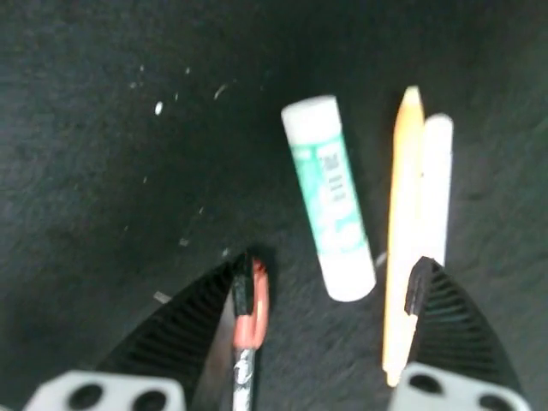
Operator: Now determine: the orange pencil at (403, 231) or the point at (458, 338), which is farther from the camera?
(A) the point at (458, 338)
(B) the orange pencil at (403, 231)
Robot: B
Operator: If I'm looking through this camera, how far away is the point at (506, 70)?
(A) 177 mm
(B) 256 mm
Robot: A
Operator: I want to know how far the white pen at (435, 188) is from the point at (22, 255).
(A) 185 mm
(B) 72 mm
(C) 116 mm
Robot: A
